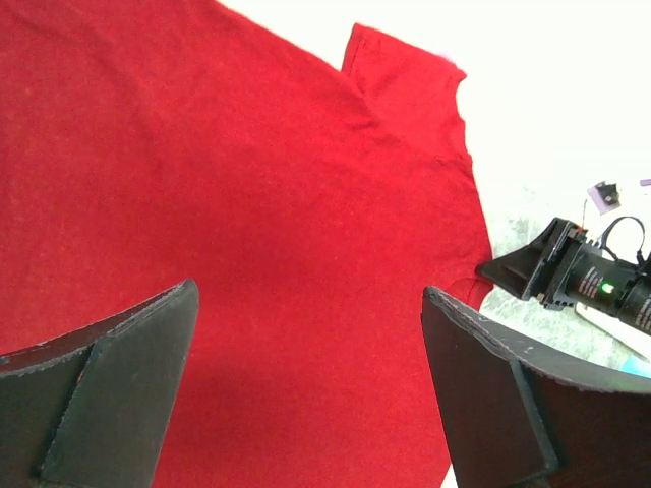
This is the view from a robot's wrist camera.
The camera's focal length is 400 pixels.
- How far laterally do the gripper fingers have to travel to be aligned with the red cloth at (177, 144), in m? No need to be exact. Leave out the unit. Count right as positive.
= -0.13
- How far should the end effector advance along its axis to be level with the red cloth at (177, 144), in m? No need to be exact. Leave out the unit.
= 0.22
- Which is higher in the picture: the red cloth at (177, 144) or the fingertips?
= the red cloth at (177, 144)
